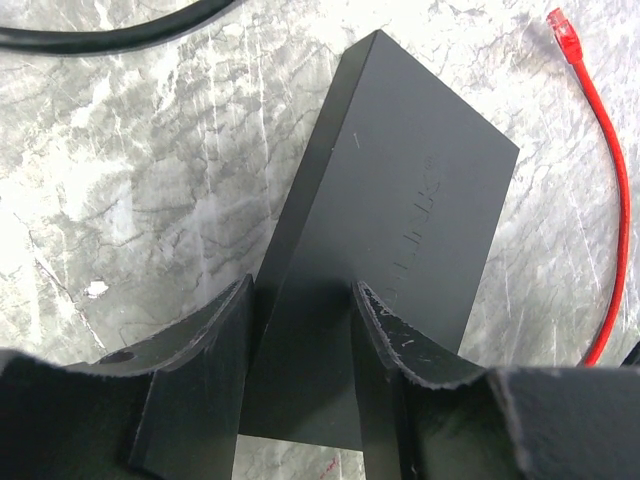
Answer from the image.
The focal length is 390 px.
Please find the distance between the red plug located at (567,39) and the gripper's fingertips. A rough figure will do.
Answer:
9 in
